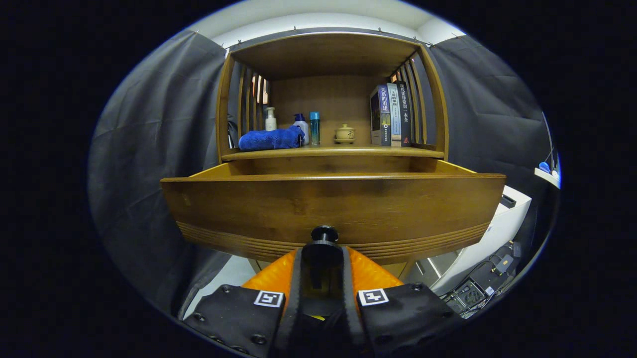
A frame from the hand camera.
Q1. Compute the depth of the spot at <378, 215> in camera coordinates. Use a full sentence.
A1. From the viewpoint of this photo, the spot at <378, 215> is 16.0 centimeters away.

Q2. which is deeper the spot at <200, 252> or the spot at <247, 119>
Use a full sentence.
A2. Of the pair the spot at <200, 252> and the spot at <247, 119>, the one farther out is the spot at <200, 252>.

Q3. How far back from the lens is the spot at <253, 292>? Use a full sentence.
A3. The z-distance from the camera to the spot at <253, 292> is 6.7 centimeters.

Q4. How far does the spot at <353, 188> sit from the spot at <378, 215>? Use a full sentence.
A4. The Euclidean distance from the spot at <378, 215> to the spot at <353, 188> measures 4.4 centimeters.

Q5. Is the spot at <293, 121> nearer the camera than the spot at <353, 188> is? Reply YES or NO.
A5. NO

